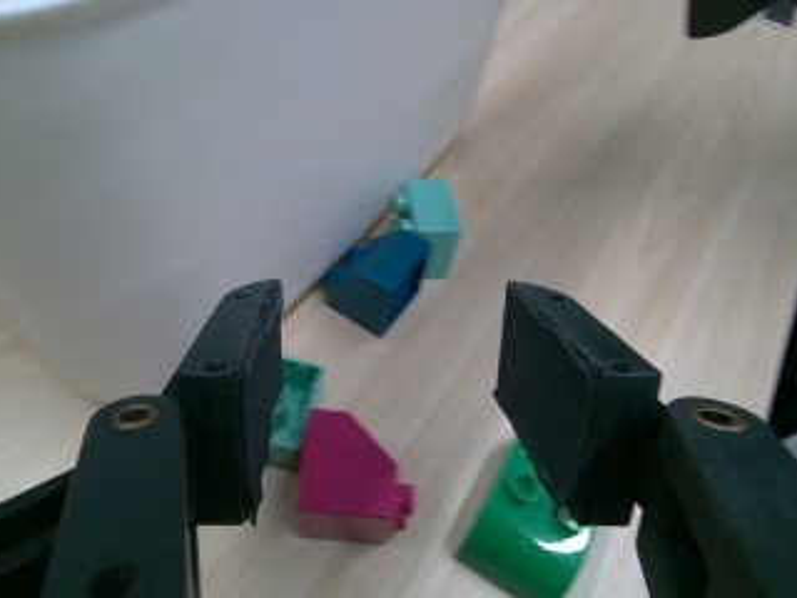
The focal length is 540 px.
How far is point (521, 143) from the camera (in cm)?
30.7
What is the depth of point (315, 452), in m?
0.162
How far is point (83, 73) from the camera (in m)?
0.088
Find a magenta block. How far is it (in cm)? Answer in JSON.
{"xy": [354, 502], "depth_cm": 15.3}
